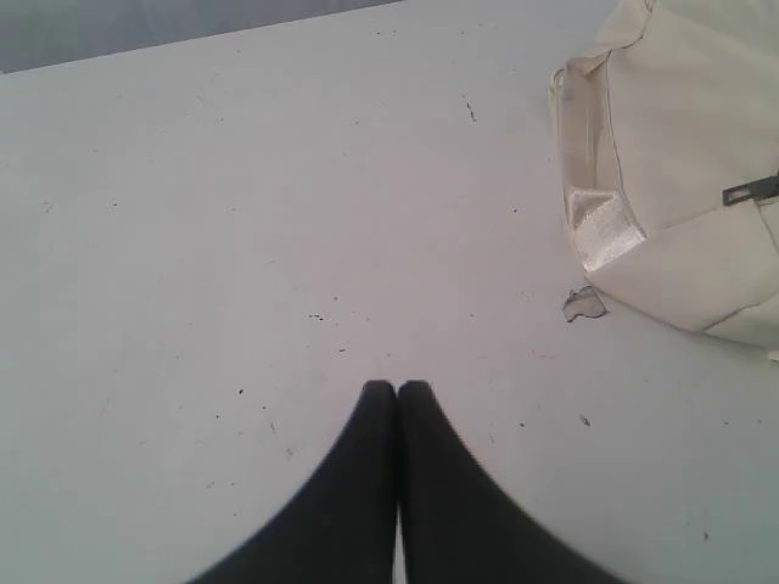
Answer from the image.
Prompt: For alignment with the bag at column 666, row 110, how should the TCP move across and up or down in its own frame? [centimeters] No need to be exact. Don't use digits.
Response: Fifteen centimetres right, three centimetres up.

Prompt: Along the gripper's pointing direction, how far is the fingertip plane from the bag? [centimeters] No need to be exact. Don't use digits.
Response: Twenty-five centimetres.

